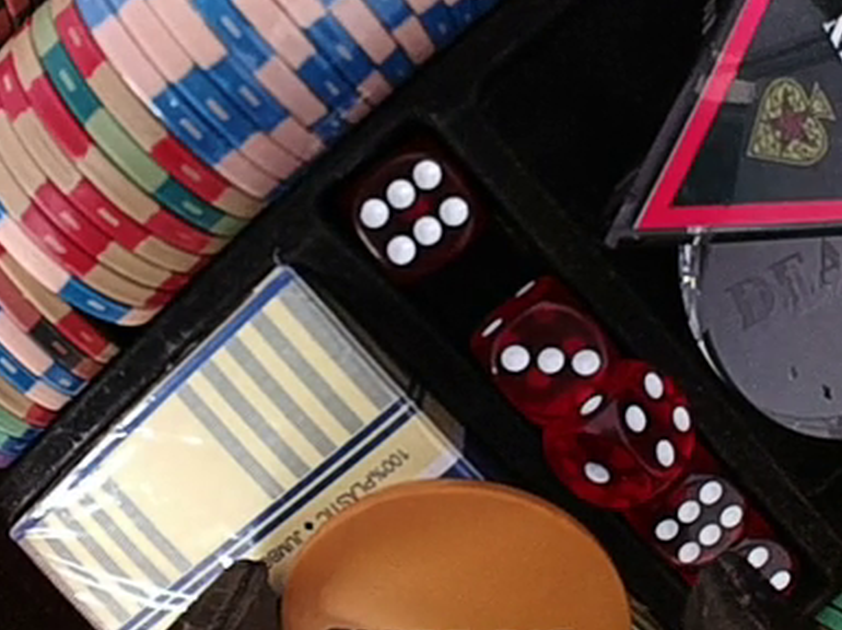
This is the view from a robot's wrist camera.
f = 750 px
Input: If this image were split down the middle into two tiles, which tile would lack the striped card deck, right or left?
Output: right
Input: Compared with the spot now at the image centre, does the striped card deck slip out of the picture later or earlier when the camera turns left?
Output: later
